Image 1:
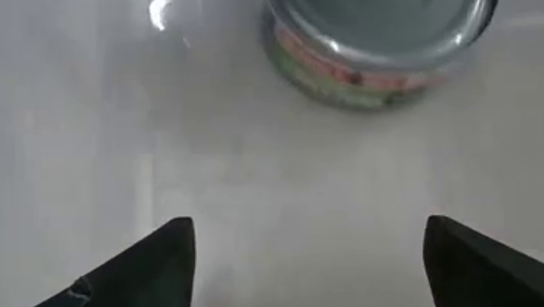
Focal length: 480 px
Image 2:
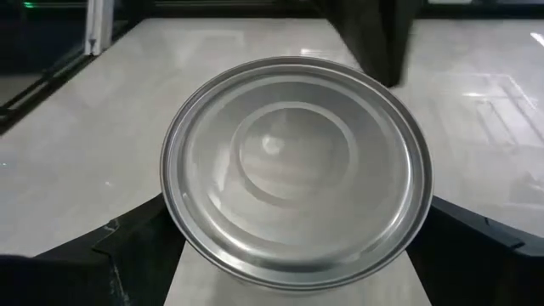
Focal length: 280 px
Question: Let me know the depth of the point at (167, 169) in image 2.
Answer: About 87 millimetres.

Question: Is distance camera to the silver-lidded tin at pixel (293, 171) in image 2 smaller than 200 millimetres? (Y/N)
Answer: Y

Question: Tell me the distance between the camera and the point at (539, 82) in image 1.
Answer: It's 200 millimetres away.

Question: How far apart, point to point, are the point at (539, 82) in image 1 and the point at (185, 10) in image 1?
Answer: It's about 150 millimetres.

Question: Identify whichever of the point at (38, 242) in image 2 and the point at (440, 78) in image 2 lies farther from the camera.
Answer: The point at (440, 78) in image 2 is further.

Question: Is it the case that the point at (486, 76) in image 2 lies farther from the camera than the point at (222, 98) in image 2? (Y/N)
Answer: Y

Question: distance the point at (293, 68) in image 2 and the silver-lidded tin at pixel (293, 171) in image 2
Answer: Close to 36 millimetres.

